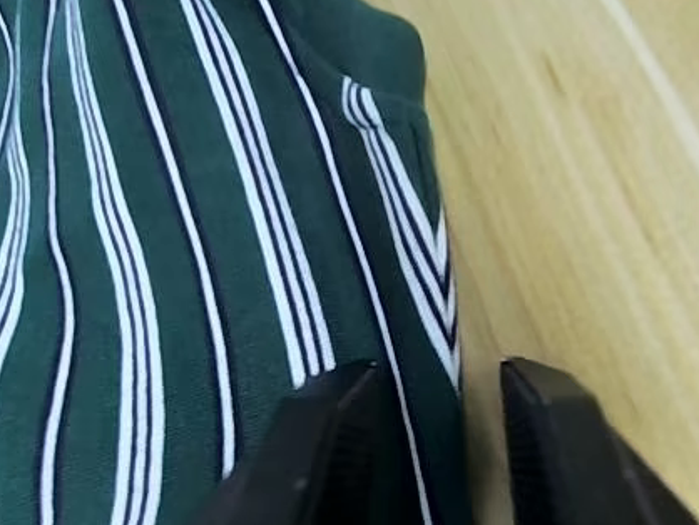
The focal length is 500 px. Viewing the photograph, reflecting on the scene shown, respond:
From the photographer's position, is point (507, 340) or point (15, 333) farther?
point (15, 333)

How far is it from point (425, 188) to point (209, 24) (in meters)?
0.08

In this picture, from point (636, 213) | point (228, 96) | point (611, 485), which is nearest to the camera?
point (611, 485)

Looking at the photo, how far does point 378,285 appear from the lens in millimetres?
108

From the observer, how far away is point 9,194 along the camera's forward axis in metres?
0.17

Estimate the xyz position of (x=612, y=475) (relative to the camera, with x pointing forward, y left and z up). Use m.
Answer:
(0.057, -0.033, -0.026)

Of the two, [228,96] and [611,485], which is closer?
[611,485]

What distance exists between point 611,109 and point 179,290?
10.8cm

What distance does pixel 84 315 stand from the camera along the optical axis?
145 mm

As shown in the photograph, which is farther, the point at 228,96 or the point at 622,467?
the point at 228,96

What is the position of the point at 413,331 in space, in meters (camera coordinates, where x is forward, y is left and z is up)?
(0.106, -0.014, -0.015)

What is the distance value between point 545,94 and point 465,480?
89 millimetres

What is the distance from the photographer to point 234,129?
0.13 metres

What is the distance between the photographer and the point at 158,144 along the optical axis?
0.14 metres

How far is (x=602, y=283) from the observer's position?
0.324 ft

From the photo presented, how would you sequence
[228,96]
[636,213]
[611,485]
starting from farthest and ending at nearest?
[228,96] → [636,213] → [611,485]

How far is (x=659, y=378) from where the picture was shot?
88 millimetres

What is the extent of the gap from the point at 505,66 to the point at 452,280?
5.6 centimetres

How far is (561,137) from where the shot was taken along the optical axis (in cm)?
11.2

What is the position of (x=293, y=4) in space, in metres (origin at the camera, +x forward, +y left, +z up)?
(0.148, 0.014, 0.069)

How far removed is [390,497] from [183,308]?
0.07 m

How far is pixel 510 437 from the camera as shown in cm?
8.4

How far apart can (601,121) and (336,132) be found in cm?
5.9
